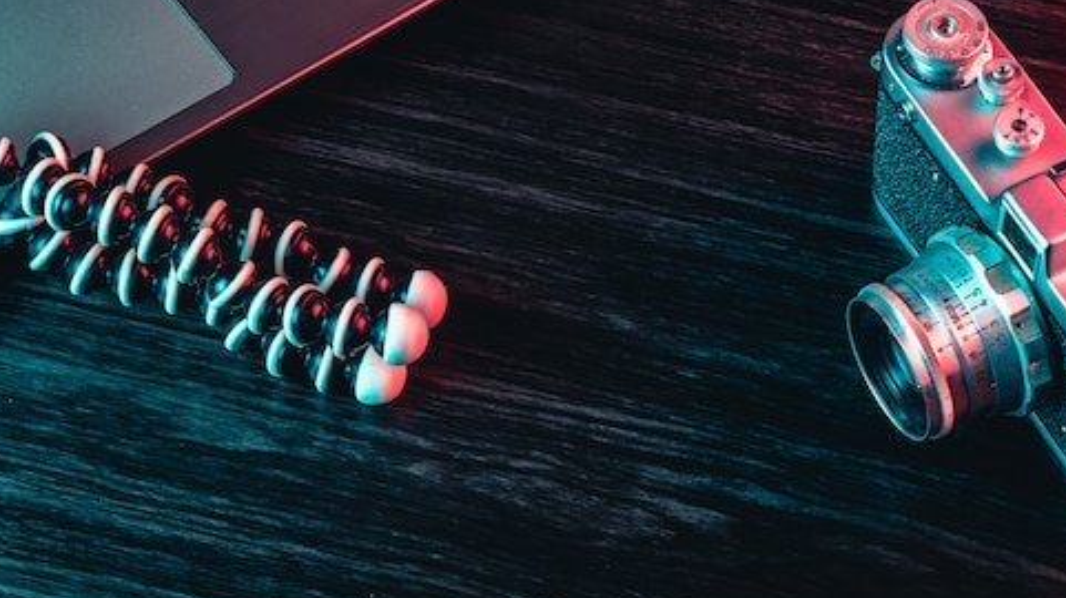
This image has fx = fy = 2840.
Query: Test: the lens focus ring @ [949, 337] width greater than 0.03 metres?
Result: yes
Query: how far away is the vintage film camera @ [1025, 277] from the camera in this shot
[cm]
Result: ~70 centimetres
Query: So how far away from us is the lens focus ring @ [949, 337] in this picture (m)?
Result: ~0.71 metres
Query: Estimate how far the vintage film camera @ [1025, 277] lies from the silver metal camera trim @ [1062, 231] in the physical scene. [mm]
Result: ~21 millimetres
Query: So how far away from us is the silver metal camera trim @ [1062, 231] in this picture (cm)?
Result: ~69 centimetres
